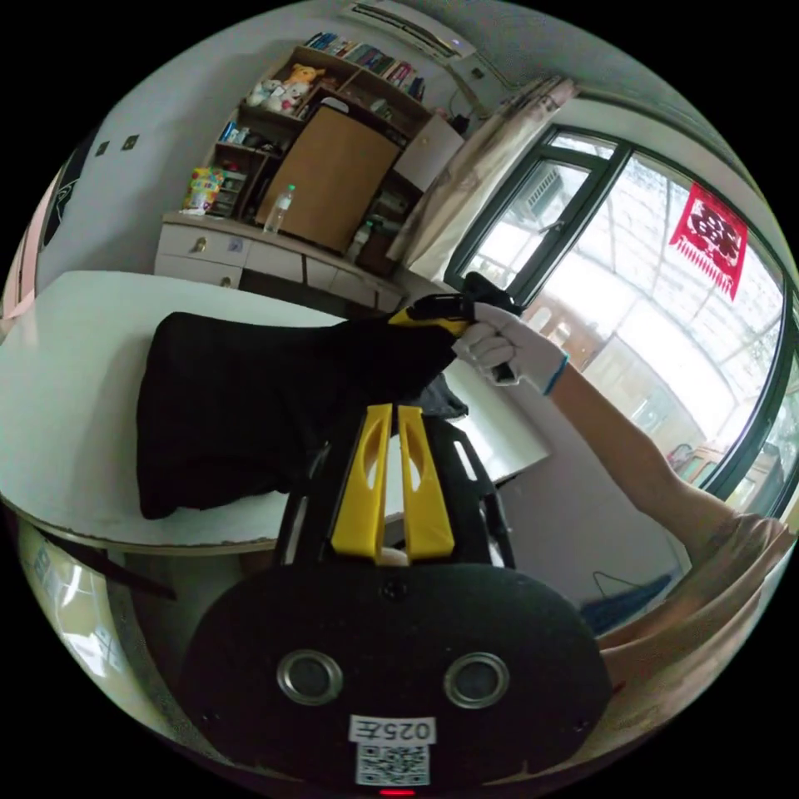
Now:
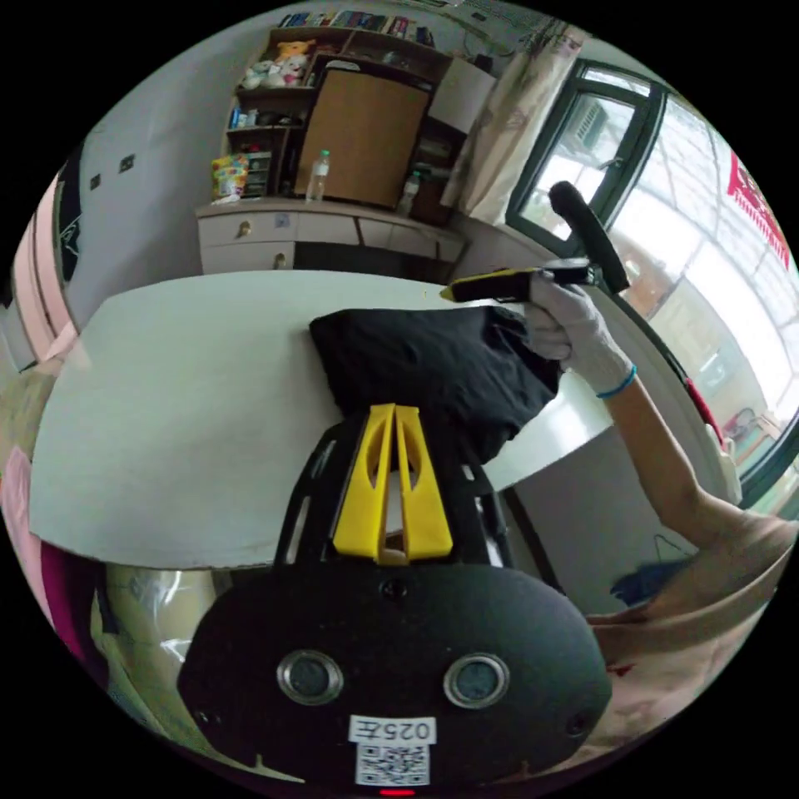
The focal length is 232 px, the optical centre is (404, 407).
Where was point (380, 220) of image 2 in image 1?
[327, 262]
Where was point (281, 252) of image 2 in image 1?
[228, 276]
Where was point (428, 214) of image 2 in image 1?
[373, 264]
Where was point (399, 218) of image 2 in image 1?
[345, 264]
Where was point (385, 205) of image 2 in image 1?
[335, 250]
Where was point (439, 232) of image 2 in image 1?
[380, 282]
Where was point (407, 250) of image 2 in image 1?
[346, 296]
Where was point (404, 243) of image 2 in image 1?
[345, 288]
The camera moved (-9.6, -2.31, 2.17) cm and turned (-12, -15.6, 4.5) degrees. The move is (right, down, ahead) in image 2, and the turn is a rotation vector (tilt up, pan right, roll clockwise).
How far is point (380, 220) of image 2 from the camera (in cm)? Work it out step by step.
In image 1: (327, 262)
Lens distortion: too large to triangulate
Depth ≈ 102.8 cm
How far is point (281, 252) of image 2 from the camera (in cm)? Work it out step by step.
In image 1: (228, 276)
Lens distortion: too large to triangulate
Depth ≈ 97.7 cm
